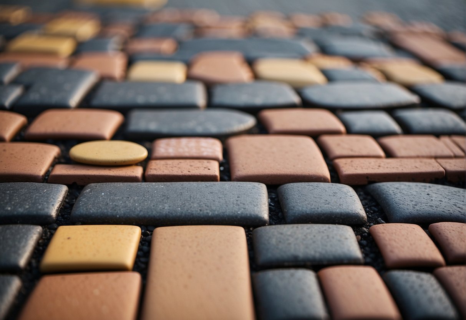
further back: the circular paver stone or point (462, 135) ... Point (462, 135)
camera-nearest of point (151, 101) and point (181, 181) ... Point (181, 181)
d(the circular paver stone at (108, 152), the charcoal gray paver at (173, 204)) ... 118 mm
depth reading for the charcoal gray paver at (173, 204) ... 566 mm
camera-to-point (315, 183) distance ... 600 mm
